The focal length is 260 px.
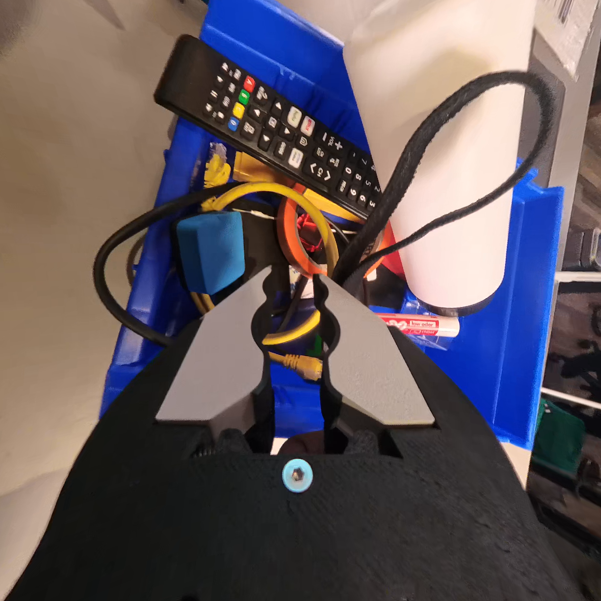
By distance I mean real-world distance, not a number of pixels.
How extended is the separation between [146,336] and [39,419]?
111 millimetres

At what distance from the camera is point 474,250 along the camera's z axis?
167 mm

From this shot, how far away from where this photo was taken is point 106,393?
13.1 centimetres

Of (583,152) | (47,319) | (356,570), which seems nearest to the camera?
(356,570)

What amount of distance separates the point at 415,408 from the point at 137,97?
27.3cm

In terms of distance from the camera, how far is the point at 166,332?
0.644ft

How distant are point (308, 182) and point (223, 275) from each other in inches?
3.40

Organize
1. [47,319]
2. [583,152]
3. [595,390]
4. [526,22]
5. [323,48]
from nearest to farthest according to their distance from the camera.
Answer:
1. [526,22]
2. [323,48]
3. [47,319]
4. [595,390]
5. [583,152]

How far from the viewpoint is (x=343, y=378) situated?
2.95 inches

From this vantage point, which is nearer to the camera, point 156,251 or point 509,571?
point 509,571

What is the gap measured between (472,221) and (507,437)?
0.17 metres

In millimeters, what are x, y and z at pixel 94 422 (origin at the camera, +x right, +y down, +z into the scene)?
(-149, 88, 187)

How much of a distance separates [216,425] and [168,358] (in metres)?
0.03

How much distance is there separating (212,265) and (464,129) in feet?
0.49

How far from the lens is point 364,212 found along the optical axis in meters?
0.19

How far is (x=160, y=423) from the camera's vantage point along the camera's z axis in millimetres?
62

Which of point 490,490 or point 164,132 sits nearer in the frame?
point 490,490

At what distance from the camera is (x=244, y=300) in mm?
105

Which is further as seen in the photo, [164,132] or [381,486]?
[164,132]

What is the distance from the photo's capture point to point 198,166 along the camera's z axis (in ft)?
0.58

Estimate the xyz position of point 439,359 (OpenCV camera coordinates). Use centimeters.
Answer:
(14.6, 6.2, 27.5)

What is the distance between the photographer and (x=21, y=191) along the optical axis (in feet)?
0.57

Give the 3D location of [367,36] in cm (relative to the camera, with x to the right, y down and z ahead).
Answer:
(2.8, -10.8, 10.5)
